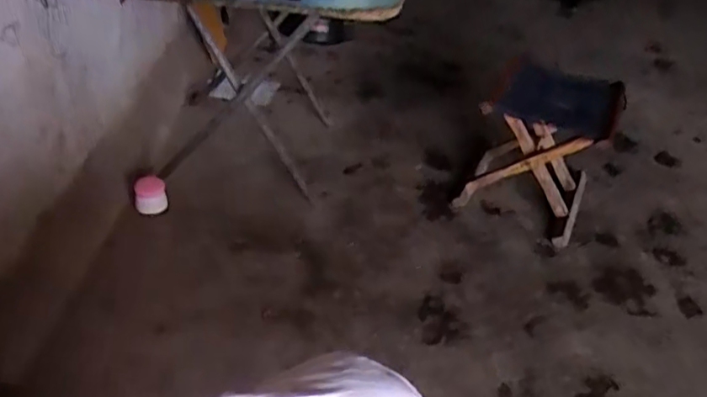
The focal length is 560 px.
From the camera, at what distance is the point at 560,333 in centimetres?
102.2

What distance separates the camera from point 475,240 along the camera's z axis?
1.20 m

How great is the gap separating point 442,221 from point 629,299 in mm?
409

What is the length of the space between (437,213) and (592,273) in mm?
348

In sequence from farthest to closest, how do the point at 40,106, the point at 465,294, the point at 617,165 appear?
the point at 617,165
the point at 465,294
the point at 40,106

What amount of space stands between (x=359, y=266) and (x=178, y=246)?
352mm

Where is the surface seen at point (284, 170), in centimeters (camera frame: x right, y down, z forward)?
(-14.7, -6.0, 118.9)

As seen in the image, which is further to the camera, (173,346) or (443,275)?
(443,275)

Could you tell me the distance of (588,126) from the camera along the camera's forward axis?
4.232 ft

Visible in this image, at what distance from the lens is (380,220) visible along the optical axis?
1259 millimetres

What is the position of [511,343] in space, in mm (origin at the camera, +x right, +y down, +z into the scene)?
(280, 258, 997)

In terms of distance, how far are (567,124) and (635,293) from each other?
1.311 ft

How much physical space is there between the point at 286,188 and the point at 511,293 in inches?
19.76

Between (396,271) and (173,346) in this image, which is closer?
(173,346)

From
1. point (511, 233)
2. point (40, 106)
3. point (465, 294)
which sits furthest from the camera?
point (511, 233)

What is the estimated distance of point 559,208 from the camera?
1.28m

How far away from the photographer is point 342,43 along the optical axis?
179.6cm

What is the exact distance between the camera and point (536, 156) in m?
1.21

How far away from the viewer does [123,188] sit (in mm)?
1140

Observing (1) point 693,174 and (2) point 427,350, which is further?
(1) point 693,174

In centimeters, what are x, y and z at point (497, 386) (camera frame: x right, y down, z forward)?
(23.0, 30.0, 89.6)

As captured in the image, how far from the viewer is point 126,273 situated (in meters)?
0.98

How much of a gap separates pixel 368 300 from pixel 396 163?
439 mm
